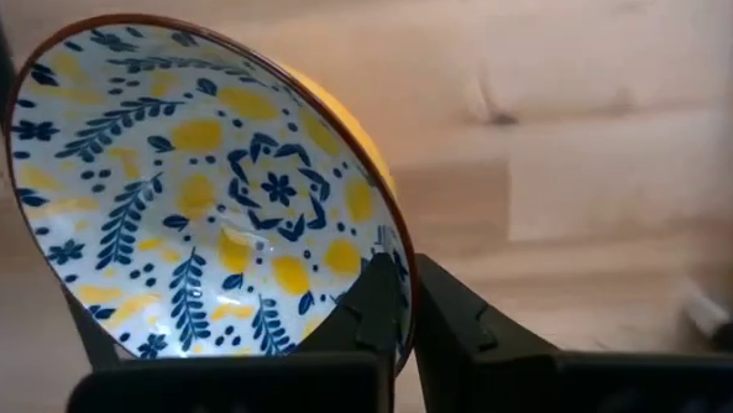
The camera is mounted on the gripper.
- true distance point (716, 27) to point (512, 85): 6.7 centimetres.
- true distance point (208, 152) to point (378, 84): 6.2 centimetres.
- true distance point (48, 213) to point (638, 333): 22.2 centimetres.
